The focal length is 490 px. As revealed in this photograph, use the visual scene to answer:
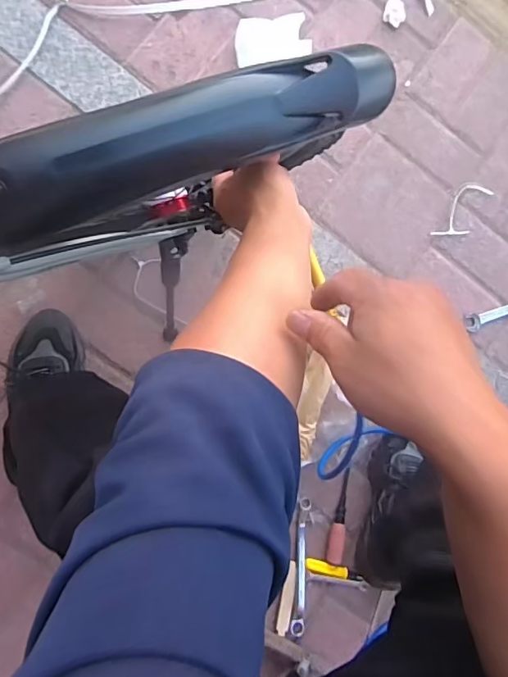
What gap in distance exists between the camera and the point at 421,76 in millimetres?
892

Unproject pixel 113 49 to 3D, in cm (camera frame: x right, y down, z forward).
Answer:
(-22.7, -46.8, 79.6)

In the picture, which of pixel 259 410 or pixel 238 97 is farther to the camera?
pixel 238 97

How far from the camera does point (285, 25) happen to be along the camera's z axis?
81.7cm

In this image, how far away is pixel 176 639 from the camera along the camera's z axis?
0.188 m

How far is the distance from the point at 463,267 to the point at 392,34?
1.433 ft

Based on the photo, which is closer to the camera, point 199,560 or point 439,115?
point 199,560

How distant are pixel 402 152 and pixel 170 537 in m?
0.838

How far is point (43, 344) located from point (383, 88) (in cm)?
57.3

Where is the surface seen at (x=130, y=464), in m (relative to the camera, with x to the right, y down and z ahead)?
(-0.062, 0.063, 0.248)

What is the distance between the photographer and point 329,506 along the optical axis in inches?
32.60

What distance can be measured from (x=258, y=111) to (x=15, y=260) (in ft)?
0.762

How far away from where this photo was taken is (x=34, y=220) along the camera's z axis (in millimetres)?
392

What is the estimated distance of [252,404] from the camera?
0.287 m

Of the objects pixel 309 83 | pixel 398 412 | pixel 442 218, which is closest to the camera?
pixel 398 412

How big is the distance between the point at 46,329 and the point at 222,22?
593mm

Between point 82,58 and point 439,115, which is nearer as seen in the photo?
point 82,58

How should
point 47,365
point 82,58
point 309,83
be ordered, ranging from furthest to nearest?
1. point 82,58
2. point 47,365
3. point 309,83

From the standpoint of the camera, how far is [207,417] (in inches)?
10.58

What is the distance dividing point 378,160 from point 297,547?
0.680 meters

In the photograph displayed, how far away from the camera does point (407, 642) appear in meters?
0.443

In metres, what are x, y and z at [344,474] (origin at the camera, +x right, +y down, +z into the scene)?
(0.154, 0.232, 0.838)

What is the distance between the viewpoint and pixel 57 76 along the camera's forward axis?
0.786 m
